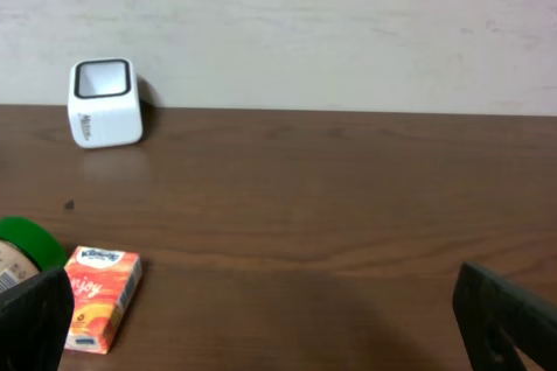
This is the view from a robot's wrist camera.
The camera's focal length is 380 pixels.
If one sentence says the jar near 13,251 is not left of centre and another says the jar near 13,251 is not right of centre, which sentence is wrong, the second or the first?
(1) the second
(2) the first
(2)
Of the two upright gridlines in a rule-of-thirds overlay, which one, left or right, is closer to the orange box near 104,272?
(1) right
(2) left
(2)
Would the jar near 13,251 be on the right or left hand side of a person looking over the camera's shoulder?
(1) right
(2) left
(2)
